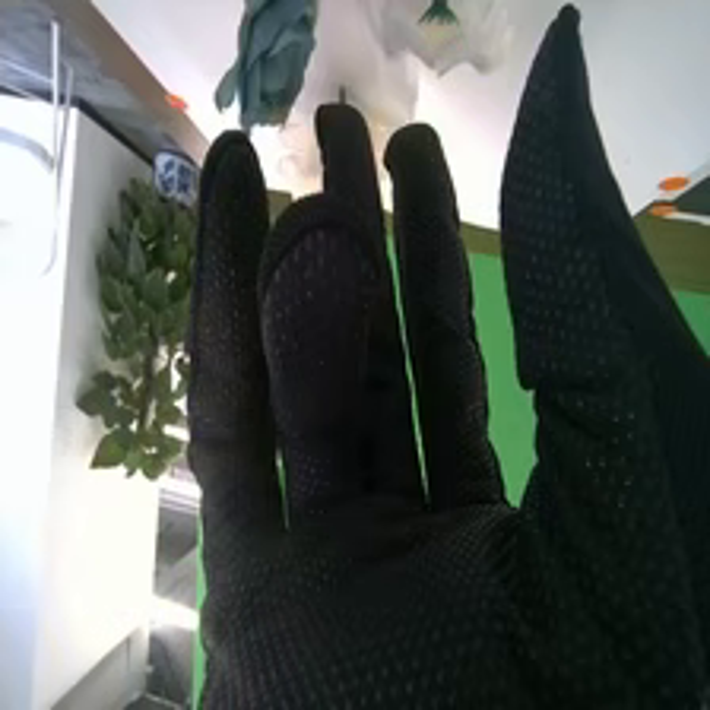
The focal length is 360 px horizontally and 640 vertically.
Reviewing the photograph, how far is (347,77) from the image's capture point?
168mm
